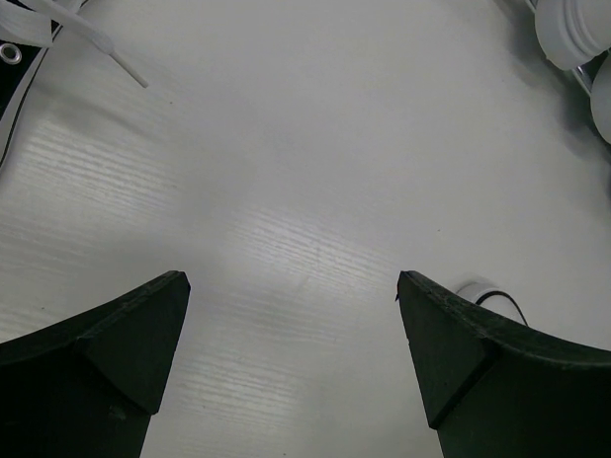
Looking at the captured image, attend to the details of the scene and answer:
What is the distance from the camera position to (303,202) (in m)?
0.28

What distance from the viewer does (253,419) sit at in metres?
0.26

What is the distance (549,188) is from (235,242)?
330 millimetres

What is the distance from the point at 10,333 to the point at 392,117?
0.29m

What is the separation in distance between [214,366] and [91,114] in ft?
0.55

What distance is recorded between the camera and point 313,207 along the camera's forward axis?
278 mm

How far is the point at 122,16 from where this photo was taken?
226 millimetres

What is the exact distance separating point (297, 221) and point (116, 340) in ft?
0.61

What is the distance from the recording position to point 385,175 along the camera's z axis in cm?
30.5

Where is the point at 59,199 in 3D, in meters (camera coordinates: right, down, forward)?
(-0.136, -0.016, 0.212)

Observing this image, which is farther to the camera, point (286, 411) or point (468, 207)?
point (468, 207)

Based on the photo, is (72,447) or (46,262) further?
(46,262)

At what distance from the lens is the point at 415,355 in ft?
0.43

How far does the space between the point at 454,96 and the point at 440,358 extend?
0.29 meters

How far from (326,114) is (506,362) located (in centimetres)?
23.9

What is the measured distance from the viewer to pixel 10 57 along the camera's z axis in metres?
0.18

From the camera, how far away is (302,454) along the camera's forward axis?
0.895ft

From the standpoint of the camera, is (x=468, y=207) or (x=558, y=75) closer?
(x=468, y=207)

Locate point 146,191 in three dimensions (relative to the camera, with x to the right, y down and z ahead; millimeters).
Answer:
(-95, -22, 232)

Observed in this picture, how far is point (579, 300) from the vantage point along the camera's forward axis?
1.358 ft

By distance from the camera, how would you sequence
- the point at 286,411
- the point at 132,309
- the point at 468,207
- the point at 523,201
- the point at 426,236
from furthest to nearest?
the point at 523,201 > the point at 468,207 > the point at 426,236 > the point at 286,411 > the point at 132,309

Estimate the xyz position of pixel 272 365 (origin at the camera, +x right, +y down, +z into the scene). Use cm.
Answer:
(-2.3, 9.4, 26.4)

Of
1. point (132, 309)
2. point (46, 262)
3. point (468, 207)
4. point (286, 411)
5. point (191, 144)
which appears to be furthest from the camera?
point (468, 207)
